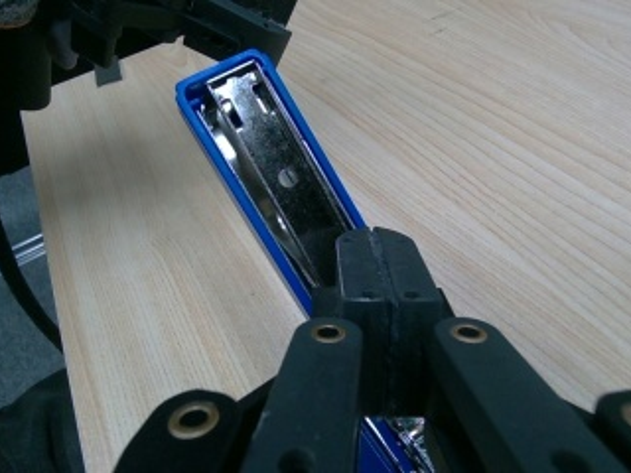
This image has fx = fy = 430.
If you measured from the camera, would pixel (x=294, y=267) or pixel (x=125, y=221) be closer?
pixel (x=294, y=267)

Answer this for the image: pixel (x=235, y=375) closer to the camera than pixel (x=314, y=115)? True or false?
true

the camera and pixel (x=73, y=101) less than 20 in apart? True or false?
true

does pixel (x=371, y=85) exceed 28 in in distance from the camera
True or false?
false

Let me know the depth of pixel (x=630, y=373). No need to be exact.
approx. 5 in

